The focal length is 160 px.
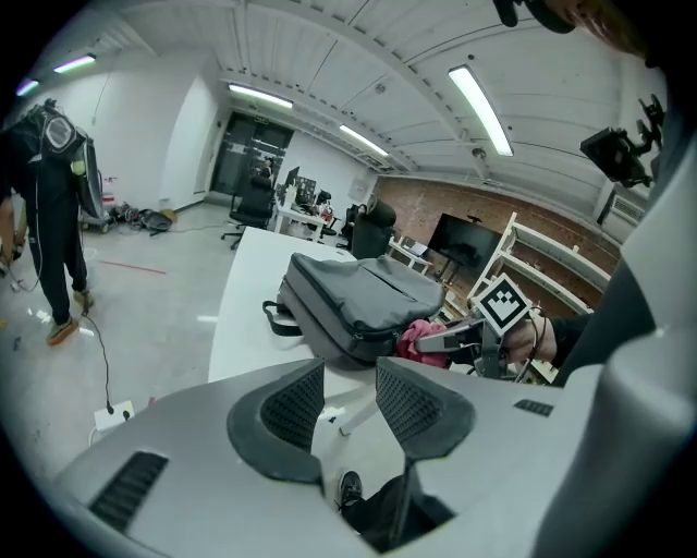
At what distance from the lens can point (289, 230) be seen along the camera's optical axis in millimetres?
2822

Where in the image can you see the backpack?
(361, 300)

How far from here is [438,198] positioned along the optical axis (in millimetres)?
3282

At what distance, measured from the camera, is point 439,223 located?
2800 mm

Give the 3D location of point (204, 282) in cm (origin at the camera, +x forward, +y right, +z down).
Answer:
(126.1, -137.6, 4.1)

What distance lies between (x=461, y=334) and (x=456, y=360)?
0.245 ft

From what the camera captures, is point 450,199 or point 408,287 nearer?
point 408,287

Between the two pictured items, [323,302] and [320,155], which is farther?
[320,155]

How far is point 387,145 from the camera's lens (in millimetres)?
3202

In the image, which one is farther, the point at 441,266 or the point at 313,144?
the point at 313,144

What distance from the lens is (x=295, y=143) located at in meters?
3.809

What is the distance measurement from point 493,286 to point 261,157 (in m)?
5.567

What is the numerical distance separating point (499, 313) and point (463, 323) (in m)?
0.063

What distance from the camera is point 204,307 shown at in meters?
1.045

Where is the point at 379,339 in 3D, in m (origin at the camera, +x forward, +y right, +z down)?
(0.236, 0.045, 0.092)

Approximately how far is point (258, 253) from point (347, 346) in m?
0.477

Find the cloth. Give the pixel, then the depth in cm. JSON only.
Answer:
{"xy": [418, 335], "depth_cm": 27.8}

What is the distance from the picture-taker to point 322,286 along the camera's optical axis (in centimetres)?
28.1

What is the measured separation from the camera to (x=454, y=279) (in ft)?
9.234
